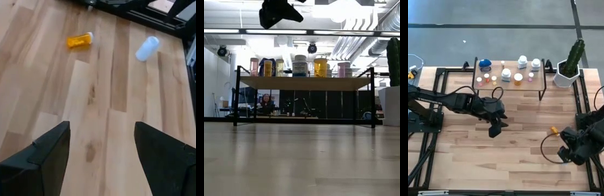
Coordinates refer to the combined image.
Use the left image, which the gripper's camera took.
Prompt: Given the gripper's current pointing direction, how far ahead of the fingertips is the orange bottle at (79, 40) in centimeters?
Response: 34.9

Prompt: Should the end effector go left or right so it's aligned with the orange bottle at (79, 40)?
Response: left

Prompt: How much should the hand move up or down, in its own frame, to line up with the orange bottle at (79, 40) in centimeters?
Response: up 4.4

